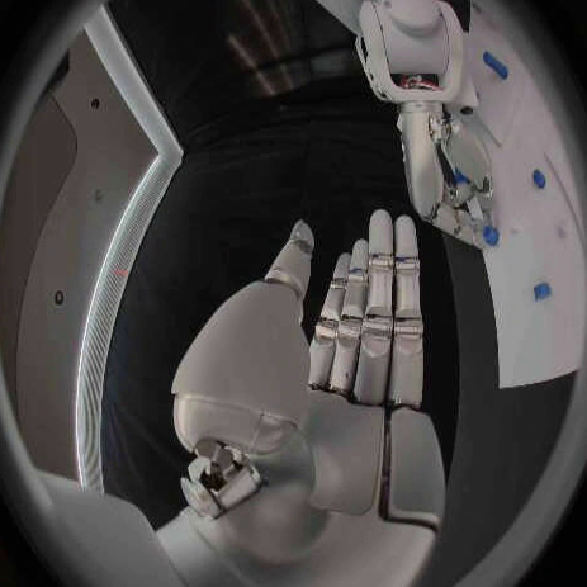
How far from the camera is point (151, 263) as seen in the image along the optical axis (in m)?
0.934

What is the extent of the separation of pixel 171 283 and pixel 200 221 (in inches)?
12.80

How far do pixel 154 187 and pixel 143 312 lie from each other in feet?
2.593

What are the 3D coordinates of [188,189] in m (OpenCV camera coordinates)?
(-0.727, -0.573, 0.977)

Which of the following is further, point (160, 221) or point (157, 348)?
point (160, 221)

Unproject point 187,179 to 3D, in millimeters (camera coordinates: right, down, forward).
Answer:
(-784, -670, 1020)

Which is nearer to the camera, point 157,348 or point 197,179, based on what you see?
point 157,348

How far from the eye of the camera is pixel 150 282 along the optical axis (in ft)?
2.942

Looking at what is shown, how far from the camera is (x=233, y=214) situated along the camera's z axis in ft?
2.581

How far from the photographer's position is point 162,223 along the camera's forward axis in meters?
0.989

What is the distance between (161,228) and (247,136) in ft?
2.587

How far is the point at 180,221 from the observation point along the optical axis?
0.921 meters

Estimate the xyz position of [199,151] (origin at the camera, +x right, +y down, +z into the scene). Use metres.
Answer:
(-0.744, -0.899, 1.069)

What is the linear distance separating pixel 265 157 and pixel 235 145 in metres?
0.322

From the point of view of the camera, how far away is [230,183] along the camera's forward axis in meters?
0.856

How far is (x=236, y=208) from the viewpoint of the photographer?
2.595ft

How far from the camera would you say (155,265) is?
913 mm

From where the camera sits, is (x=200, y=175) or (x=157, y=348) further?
(x=200, y=175)

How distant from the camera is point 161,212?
103.4 centimetres

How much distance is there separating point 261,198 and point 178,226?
1.982 ft

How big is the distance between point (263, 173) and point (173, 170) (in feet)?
2.979
